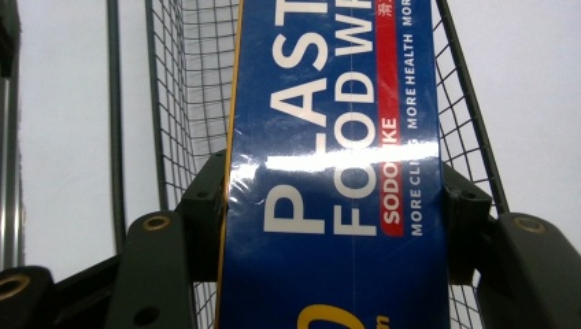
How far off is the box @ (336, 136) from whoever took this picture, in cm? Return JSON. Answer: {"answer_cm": 8}
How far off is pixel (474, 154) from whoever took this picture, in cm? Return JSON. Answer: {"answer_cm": 22}
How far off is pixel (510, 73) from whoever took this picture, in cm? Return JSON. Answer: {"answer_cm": 23}
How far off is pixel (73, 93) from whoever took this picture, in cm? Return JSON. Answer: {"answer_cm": 23}
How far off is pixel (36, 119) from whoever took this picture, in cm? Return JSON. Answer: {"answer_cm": 23}
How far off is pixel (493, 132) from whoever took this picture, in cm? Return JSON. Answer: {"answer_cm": 22}
